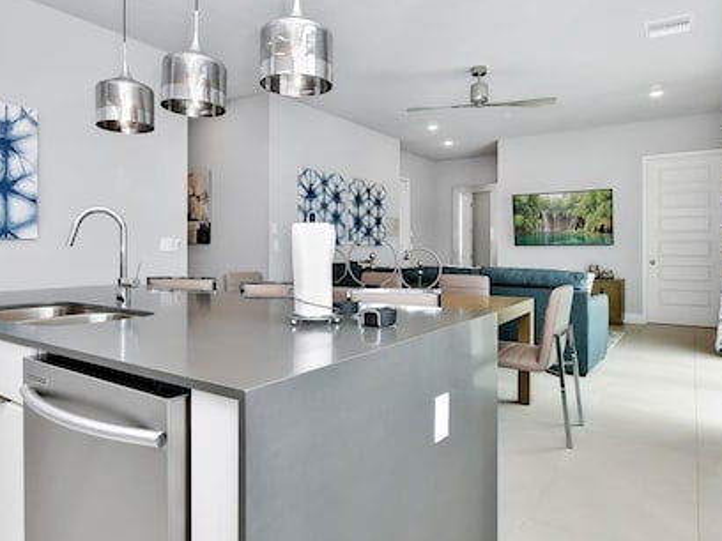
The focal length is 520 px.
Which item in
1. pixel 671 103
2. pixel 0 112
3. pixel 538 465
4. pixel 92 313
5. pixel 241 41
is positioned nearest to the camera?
pixel 92 313

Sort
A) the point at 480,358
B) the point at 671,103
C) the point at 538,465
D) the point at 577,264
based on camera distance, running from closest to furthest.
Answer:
the point at 480,358, the point at 538,465, the point at 671,103, the point at 577,264

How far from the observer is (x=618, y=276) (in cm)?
739

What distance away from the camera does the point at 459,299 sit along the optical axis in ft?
9.68

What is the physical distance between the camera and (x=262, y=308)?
1842 mm

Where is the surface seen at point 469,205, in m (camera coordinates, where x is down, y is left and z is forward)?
(-1.26, -2.10, 10.16)

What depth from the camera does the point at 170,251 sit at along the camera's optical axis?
4702mm

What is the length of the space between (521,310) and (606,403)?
109 cm

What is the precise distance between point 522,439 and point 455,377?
5.55 feet

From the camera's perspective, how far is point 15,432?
1.25 metres

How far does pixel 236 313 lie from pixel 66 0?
3.31m

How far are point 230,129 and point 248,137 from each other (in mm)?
302

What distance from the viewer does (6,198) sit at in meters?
3.52

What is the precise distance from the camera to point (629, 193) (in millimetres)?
7277

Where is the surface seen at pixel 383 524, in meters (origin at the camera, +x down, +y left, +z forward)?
(0.53, -0.05, 1.11)

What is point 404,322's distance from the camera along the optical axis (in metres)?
1.43

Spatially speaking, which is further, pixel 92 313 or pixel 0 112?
pixel 0 112

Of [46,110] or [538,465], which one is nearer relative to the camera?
[538,465]

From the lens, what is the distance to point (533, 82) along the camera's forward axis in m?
5.43

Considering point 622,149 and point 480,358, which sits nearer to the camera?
point 480,358

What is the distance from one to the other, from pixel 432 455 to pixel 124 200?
3821 millimetres

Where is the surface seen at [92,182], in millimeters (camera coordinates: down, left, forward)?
(-690, 2108, 4061)

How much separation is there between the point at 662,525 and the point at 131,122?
269 cm
